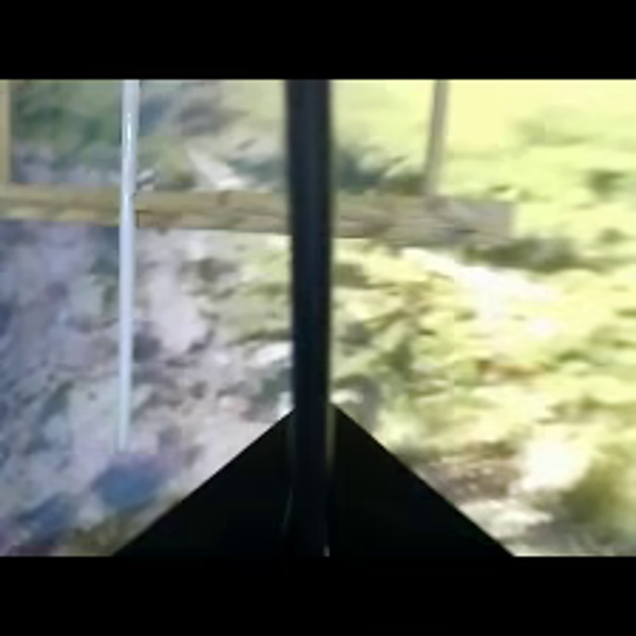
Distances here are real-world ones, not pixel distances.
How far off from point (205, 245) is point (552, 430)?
19.6cm

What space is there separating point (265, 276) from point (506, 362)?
0.127 meters

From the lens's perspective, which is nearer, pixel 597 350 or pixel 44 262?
pixel 597 350

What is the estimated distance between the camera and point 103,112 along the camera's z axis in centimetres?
39.2

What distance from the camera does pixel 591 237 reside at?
28.5cm

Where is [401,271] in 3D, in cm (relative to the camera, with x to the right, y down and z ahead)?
(4.9, -2.7, 32.1)

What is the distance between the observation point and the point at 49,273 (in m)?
0.414

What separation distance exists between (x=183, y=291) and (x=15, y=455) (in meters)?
0.163

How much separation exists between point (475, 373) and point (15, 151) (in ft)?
1.009

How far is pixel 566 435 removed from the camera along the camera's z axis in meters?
0.293

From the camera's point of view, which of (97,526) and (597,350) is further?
(97,526)

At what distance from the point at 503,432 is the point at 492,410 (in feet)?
0.036

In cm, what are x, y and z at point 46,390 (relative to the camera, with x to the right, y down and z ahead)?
(-15.3, 3.8, 41.8)

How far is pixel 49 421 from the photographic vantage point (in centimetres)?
41.9

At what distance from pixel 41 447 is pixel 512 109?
328mm

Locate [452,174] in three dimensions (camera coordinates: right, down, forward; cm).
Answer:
(7.1, -7.0, 30.8)

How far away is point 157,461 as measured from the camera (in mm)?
387

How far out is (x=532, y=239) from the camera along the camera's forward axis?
0.295m

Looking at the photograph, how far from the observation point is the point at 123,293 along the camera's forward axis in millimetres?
390

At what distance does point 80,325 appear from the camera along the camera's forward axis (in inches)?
15.97
